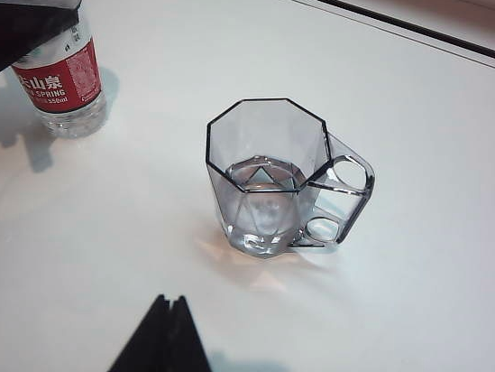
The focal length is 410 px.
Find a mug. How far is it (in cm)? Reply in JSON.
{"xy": [301, 211], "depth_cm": 27.5}
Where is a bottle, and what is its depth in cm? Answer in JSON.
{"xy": [59, 76], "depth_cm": 33.8}
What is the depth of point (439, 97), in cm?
41.5
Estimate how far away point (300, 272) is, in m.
0.31
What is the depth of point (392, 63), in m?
0.45
